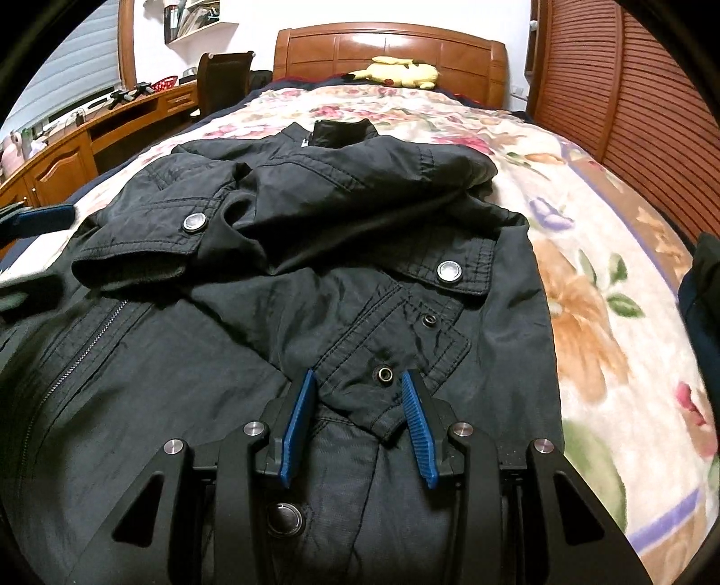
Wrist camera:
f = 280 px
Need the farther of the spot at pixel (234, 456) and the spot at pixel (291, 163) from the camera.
spot at pixel (291, 163)

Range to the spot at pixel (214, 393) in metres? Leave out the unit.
0.123

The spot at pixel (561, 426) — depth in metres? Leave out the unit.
0.098

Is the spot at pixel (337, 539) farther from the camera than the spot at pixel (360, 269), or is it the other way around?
spot at pixel (360, 269)

